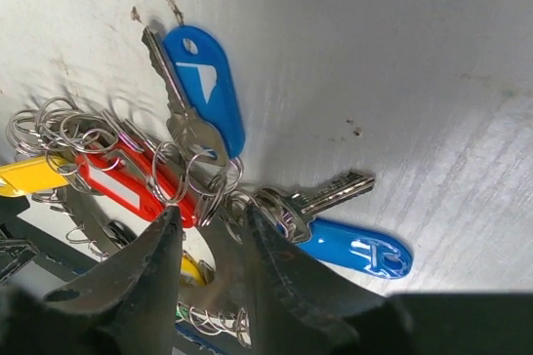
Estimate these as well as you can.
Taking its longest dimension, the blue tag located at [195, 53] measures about four centimetres.
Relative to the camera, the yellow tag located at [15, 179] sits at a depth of twenty-one centimetres.
